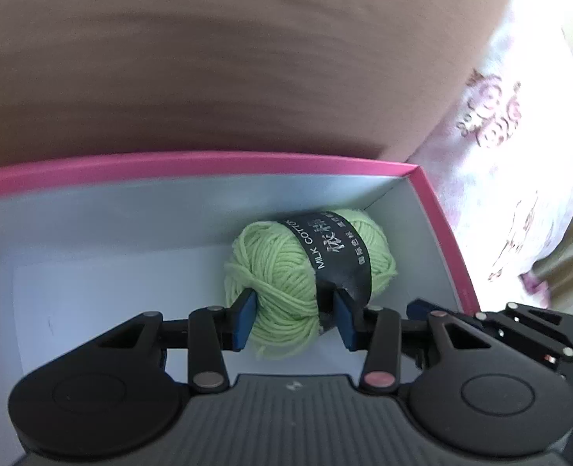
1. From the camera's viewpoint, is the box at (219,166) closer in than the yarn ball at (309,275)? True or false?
True.
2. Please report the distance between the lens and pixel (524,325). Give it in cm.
11.8cm.
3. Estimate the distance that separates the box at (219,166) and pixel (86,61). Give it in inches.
3.0in.
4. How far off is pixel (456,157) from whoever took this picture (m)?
0.215m.
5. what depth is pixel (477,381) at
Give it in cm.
5.2cm.
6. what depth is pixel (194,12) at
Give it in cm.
8.7cm.
